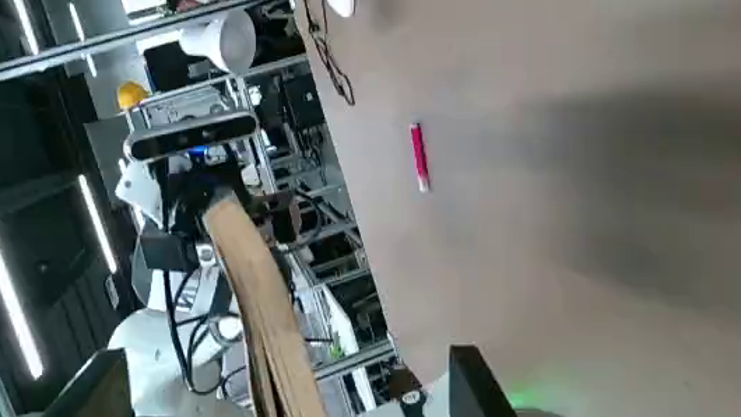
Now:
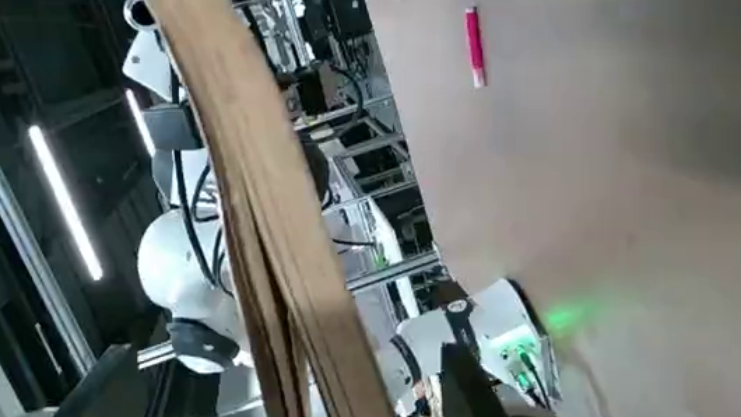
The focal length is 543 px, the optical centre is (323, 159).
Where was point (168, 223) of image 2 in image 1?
[137, 323]
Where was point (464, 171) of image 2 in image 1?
[414, 265]
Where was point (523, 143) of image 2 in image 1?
[464, 243]
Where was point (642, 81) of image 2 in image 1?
[553, 200]
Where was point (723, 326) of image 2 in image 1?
[633, 410]
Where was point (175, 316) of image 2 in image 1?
[138, 416]
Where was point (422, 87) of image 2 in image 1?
[374, 186]
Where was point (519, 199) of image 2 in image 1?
[463, 293]
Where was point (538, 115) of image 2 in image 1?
[475, 220]
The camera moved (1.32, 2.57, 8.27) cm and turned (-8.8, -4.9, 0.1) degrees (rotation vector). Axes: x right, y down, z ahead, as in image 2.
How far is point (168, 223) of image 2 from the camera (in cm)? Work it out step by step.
In image 1: (137, 323)
Lens distortion: small
Without the rotation = (137, 323) rotated by (8.8, 4.9, -0.1) degrees = (193, 233)
Disparity in x = 193 - 168 = 25 px
Pixels from centre = 193 - 323 = -130 px
Depth = (focal length × move right - pixels from centre × move ahead) / disparity = (543 × 1.32 - (-130) × 8.27) / 25 = (716.76 - (-1075.1)) / 25 = 1791.86 / 25 = 71.7 cm
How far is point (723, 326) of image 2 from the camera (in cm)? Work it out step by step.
In image 1: (633, 410)
Lens distortion: small
Without the rotation = (633, 410) rotated by (8.8, 4.9, -0.1) degrees = (678, 324)
Disparity in x = 678 - 723 = -45 px
Pixels from centre = 678 - 323 = 355 px
Depth = (focal length × move right - pixels from centre × move ahead) / disparity = (543 × 1.32 - 355 × 8.27) / (-45) = (716.76 - 2935.85) / (-45) = -2219.09 / (-45) = 49.3 cm
